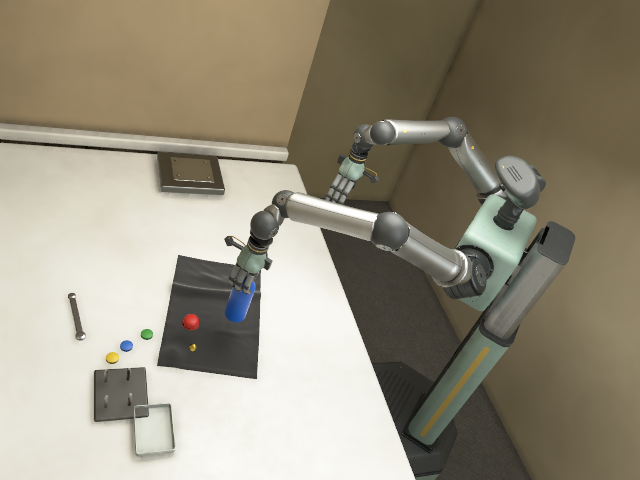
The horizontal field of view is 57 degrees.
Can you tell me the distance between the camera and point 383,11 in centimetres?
300.6

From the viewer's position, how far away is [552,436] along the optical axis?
256.6 centimetres

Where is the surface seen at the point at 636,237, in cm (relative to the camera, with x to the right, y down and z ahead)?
(118.9, -0.9, 220.0)

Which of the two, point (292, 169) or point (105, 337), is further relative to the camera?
point (292, 169)

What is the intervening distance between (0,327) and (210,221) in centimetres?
81.8

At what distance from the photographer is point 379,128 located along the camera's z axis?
1755 millimetres

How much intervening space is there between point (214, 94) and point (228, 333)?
1.046 metres

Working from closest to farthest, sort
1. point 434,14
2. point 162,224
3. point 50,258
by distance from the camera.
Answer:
point 50,258 < point 162,224 < point 434,14

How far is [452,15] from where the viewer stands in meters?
3.126

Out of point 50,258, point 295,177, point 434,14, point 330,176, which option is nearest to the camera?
point 50,258

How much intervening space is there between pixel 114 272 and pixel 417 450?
1347mm

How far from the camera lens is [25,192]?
6.803 feet

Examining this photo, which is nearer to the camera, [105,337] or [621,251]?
[105,337]

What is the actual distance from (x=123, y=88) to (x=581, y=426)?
2294 millimetres

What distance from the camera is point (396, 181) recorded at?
388.5cm

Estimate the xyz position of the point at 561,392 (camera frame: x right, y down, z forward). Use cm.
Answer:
(104.1, 65.7, 252.4)

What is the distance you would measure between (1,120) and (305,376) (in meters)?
1.520

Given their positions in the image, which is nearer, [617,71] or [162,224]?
[162,224]

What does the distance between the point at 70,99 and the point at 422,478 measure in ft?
6.679

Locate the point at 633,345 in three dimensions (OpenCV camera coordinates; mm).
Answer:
(1178, 397, 2201)

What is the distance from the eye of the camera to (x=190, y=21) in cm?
215.7

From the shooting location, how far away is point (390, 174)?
3.826 m

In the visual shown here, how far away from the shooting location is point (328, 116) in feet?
11.075
